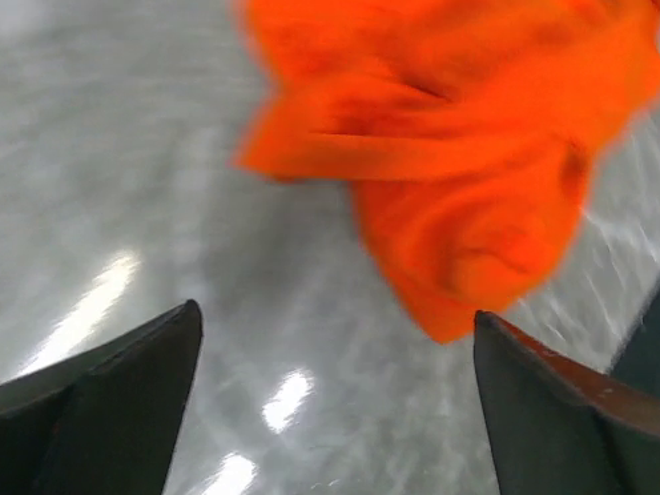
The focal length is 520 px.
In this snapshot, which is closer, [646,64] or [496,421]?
[496,421]

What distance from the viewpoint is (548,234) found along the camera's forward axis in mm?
290

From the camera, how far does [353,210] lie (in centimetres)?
31.5

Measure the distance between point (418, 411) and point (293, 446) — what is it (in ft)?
0.26

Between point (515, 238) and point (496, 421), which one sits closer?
point (496, 421)

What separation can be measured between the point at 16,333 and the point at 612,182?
0.39 meters

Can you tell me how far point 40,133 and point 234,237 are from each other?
0.11 metres

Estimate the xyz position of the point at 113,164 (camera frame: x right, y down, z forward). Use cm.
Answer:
(-11.5, -4.4, 28.4)

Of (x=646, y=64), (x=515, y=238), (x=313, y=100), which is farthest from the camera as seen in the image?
(x=646, y=64)

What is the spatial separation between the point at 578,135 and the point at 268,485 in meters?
0.26

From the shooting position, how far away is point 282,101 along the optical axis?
0.27m

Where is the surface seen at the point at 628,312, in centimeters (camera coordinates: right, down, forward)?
(21.6, 4.7, 36.3)

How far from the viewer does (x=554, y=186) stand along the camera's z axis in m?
0.28

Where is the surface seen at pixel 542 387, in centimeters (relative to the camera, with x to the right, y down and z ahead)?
(3.8, 2.5, 9.0)

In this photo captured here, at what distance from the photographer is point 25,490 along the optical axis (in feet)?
0.24

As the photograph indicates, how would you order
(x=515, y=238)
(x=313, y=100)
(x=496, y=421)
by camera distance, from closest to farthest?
(x=496, y=421) → (x=313, y=100) → (x=515, y=238)

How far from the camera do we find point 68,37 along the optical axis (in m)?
0.28

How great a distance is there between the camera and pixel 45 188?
27.5 centimetres

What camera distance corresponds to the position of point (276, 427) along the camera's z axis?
298mm

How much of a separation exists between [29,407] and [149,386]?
36 mm

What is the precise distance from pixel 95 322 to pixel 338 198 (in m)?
0.15

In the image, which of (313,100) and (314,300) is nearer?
(313,100)

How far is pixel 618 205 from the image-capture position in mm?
365
